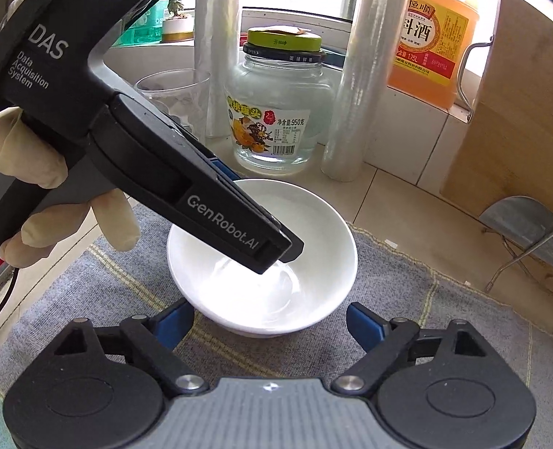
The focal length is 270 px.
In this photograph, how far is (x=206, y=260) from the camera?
17.1 centimetres

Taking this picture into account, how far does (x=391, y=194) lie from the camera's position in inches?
11.52

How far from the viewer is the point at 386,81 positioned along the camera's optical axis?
0.708 ft

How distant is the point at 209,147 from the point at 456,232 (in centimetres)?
30.6

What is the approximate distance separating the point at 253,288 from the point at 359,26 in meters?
0.237

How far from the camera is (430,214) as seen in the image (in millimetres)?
277

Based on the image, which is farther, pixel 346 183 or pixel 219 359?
pixel 346 183

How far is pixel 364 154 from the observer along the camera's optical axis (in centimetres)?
27.7

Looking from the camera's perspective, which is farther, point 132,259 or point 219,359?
point 132,259

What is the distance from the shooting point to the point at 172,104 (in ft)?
0.722

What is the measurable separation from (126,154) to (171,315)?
2.86 inches

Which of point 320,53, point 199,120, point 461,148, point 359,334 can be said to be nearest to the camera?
point 359,334

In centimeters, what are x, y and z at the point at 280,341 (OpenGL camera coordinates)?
(0.3, -7.4, -16.0)

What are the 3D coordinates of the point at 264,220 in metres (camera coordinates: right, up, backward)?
(-0.004, 0.001, -0.102)

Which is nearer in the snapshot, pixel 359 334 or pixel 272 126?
pixel 359 334

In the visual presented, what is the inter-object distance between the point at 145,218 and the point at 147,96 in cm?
11.1

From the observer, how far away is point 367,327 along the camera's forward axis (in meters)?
0.107

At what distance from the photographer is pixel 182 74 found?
0.852ft

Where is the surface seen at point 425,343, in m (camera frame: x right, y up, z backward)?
(0.053, -0.041, -0.078)

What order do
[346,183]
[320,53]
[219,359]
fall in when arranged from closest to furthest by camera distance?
1. [219,359]
2. [320,53]
3. [346,183]

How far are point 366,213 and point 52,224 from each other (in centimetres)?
25.6

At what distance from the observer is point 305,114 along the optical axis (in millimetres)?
235

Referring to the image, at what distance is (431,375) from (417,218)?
25.2 cm
